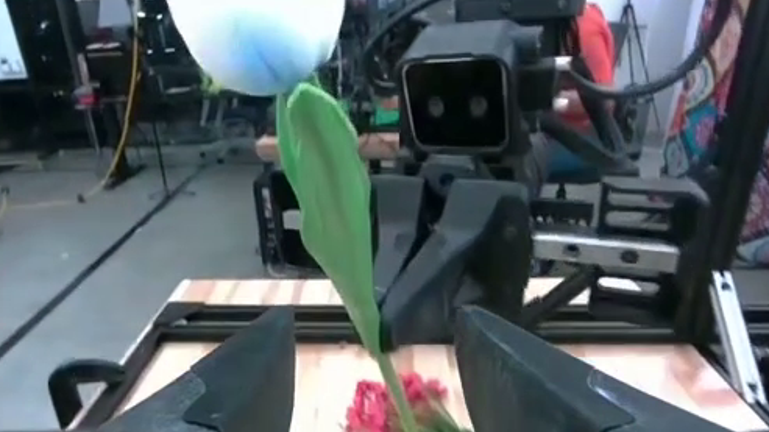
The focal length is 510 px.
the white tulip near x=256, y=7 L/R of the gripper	left
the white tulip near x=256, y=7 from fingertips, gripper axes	0.025 m left, then 0.065 m up, then 0.013 m forward
